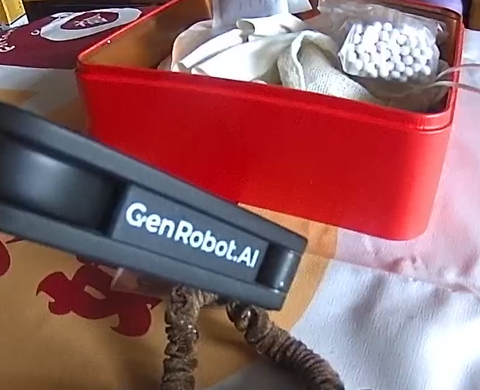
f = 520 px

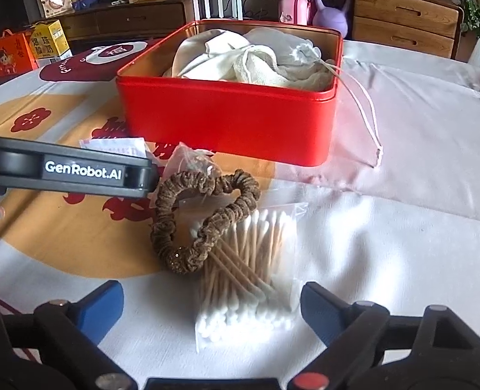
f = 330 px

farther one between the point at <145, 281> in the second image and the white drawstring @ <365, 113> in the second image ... white drawstring @ <365, 113> in the second image
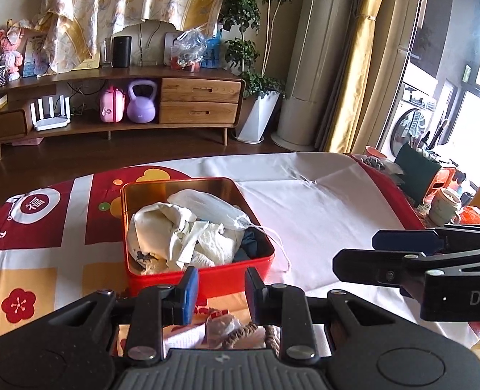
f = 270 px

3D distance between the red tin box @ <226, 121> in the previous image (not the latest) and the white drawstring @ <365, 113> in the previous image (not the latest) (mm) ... 152
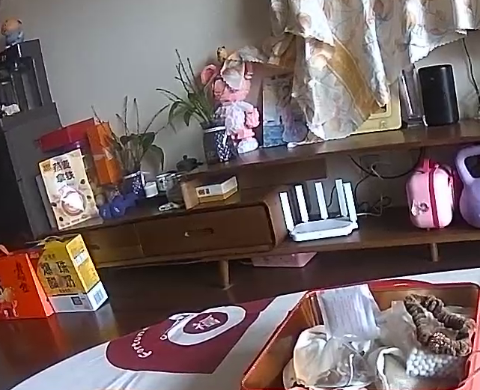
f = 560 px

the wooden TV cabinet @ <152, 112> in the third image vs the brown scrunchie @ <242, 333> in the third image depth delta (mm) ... 1232
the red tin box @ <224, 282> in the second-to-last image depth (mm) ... 308
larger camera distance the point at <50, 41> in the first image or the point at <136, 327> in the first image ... point at <50, 41> in the first image
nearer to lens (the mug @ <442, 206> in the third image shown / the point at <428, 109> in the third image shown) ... mug @ <442, 206> in the third image shown
